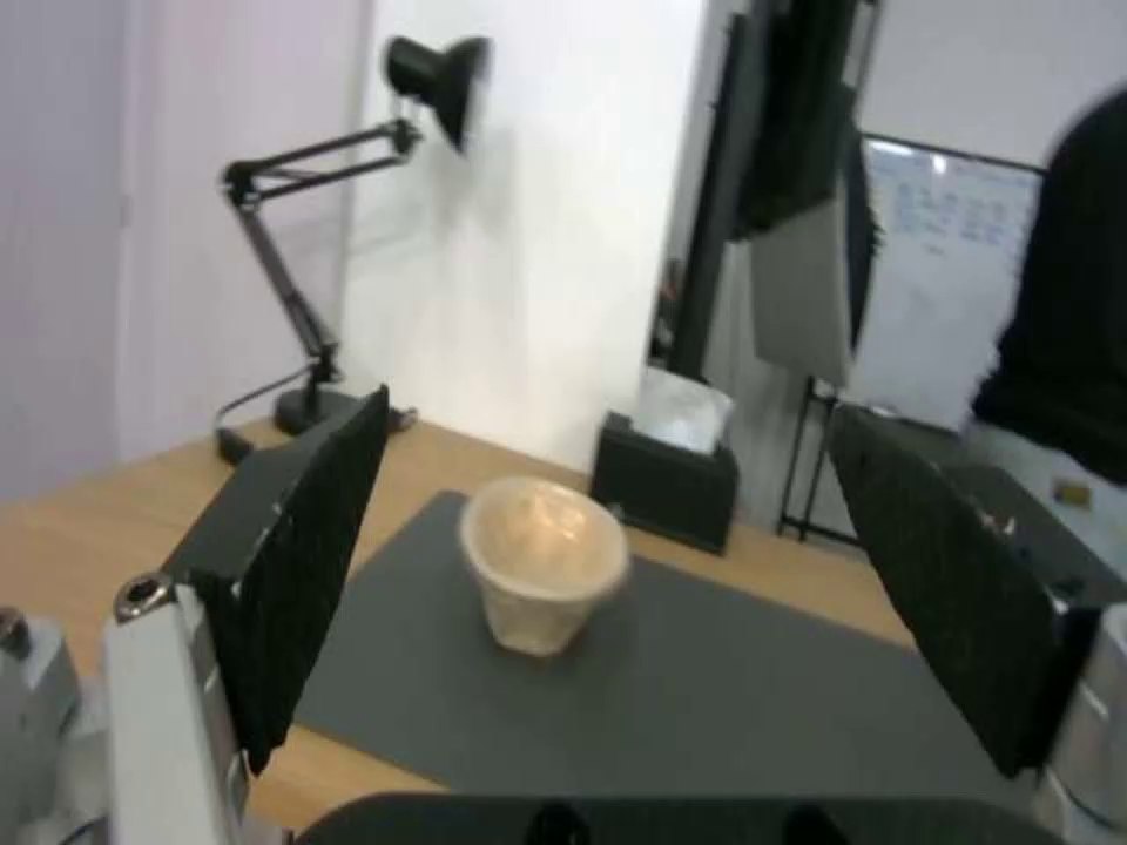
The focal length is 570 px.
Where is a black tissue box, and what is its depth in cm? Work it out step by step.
Pixel: (670, 491)
Opposite edges: (595, 461), (734, 504)
Size in pixels = √((734 - 595)² + (504 - 461)²) = 145 px
Real size ≈ 19.1 cm
Distance = focal length × real size / size in pixels = 570 × 19.1 / 145 = 75.1 cm
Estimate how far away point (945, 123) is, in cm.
249.6
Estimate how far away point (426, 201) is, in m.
0.944
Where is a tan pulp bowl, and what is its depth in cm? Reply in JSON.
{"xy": [546, 549], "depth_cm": 57.8}
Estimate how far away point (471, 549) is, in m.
0.459
